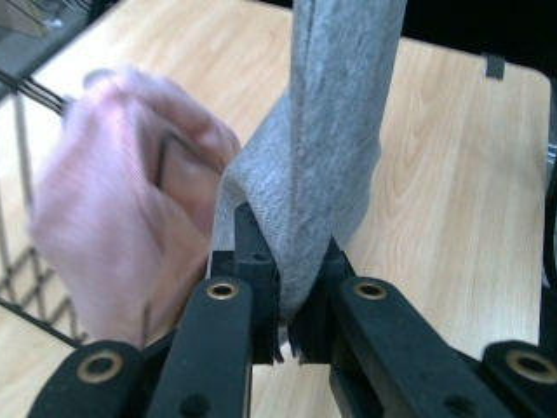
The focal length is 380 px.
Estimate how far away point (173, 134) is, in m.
0.198
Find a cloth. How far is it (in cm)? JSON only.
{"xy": [122, 213], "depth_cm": 17.8}
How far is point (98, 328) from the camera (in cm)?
23.4
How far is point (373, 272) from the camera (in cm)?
33.3
